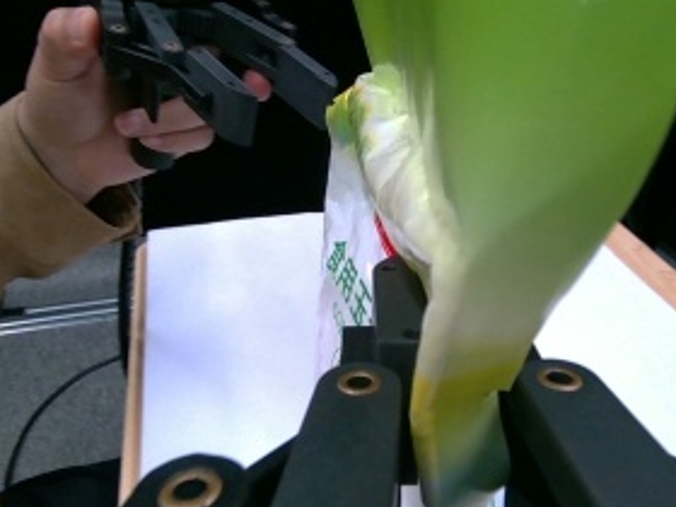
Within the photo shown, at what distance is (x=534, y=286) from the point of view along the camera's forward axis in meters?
0.064

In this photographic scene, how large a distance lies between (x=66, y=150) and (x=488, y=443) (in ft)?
1.063

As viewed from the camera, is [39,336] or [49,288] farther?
[49,288]

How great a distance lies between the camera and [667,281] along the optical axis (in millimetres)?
563

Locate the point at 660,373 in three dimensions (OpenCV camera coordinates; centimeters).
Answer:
(28.6, 10.6, 44.0)

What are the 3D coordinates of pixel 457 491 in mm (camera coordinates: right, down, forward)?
(18, 35, 75)

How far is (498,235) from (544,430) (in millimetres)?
25

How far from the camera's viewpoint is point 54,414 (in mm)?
1212

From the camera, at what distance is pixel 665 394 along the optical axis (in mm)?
423

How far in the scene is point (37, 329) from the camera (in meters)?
1.403

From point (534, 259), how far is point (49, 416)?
4.487 ft

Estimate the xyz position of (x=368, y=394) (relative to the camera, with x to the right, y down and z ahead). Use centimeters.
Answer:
(0.4, 1.9, 7.1)

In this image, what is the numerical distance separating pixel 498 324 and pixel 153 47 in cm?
21.8

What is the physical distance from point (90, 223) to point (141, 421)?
15.5 cm

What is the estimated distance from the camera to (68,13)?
0.853 ft

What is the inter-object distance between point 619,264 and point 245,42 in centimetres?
48.3

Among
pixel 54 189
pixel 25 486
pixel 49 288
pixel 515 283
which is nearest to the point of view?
pixel 515 283

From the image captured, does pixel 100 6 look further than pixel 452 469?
Yes

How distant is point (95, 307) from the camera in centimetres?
145.7

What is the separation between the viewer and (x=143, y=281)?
53.6 cm

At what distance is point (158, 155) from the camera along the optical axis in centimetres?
32.3

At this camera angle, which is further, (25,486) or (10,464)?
(10,464)

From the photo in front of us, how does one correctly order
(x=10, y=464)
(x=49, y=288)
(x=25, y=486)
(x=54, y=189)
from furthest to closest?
(x=49, y=288), (x=10, y=464), (x=25, y=486), (x=54, y=189)
